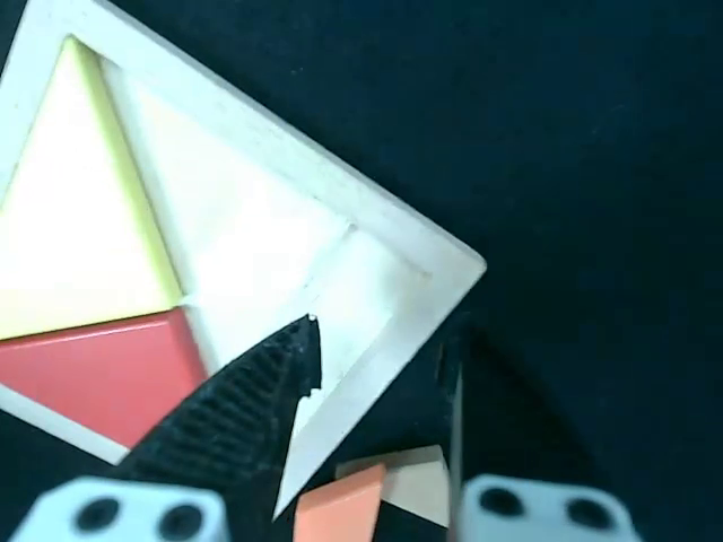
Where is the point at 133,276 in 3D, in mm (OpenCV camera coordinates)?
(-60, 4, 139)

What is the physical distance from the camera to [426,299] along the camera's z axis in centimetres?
13.9

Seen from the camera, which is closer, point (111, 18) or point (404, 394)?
point (111, 18)

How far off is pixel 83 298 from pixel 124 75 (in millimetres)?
60

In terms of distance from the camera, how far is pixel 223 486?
0.264 feet

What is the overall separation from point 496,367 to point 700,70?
0.09m

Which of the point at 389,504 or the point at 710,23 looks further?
the point at 389,504

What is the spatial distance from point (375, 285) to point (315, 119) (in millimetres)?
46

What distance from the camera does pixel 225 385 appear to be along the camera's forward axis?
102 millimetres

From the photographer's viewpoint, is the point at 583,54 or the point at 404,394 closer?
the point at 583,54

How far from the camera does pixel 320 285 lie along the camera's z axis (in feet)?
0.47

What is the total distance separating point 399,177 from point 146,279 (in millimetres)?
74

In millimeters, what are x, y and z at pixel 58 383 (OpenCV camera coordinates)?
(-86, 35, 150)

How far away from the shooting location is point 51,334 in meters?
0.15

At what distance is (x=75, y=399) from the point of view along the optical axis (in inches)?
6.00

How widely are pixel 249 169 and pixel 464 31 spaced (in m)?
0.06

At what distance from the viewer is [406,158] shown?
0.13 metres

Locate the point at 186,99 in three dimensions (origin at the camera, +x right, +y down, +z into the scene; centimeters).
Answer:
(-4.0, -3.9, 12.2)

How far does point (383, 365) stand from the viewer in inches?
5.83

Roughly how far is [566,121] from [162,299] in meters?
0.12

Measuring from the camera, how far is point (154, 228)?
136 mm
